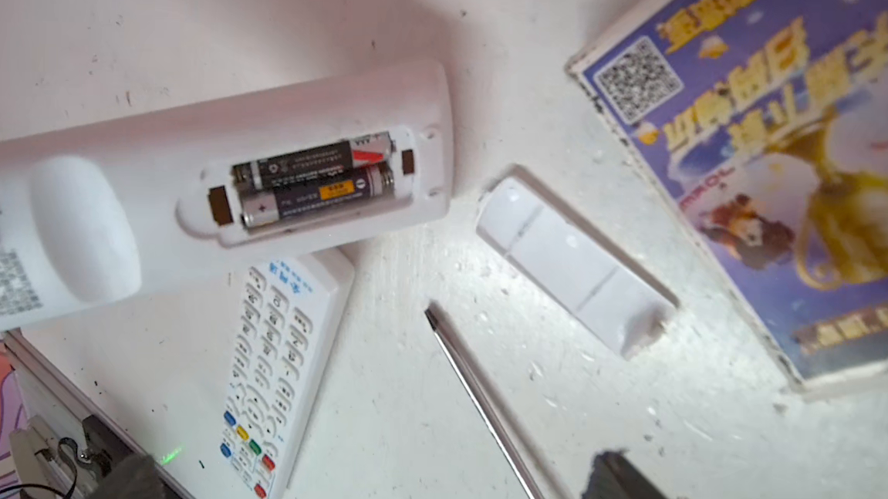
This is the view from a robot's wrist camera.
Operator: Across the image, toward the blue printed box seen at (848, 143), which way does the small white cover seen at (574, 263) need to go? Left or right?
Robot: right
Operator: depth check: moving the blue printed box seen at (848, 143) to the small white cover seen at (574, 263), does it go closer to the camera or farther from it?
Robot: farther
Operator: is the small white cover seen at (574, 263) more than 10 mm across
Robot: yes
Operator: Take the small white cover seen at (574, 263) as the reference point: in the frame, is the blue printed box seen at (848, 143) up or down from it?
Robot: up
